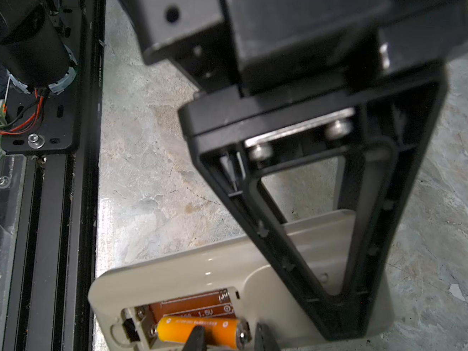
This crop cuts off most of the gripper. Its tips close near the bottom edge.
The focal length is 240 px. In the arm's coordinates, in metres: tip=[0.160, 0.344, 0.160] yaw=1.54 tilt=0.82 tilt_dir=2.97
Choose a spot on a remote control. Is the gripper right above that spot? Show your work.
Remote control: at (209, 272)
Where the gripper would land: (224, 336)
Gap right in the picture ~ -0.007 m
Gap up in the picture ~ 0.024 m
Picture right, in the arm's axes = (cos(yaw), sin(yaw)) = (cos(1.54), sin(1.54)) = (0.031, 1.000)
Picture up, in the arm's axes = (-sin(yaw), cos(yaw)) = (-1.000, 0.031)
Move = gap right * picture right + gap up * picture up = -0.007 * (0.031, 1.000) + 0.024 * (-1.000, 0.031) = (-0.024, -0.006) m
Goal = tip + move = (0.160, 0.344) + (-0.024, -0.006) = (0.136, 0.338) m
Length of the move = sqrt((-0.024)**2 + (-0.006)**2) = 0.025 m
Lined up (within 0.02 m)? 0.025 >= 0.02, so no
